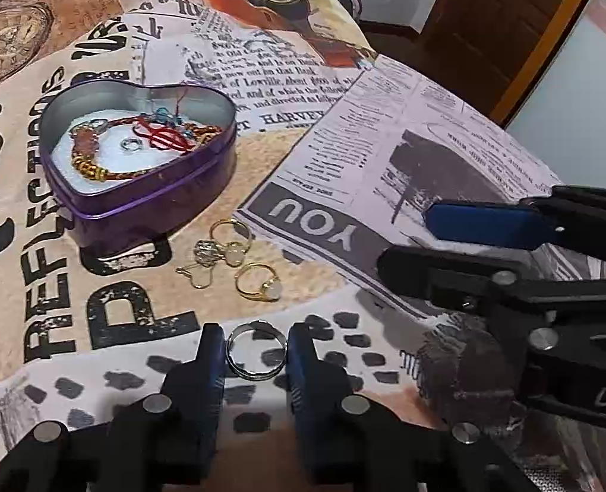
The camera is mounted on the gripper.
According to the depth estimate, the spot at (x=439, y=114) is 10.7 inches from the camera.
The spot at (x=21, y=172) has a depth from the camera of 5.9 inches.
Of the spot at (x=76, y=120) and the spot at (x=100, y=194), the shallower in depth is the spot at (x=100, y=194).
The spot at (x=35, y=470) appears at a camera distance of 1.9 inches.
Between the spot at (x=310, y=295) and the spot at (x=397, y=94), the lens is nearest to the spot at (x=310, y=295).
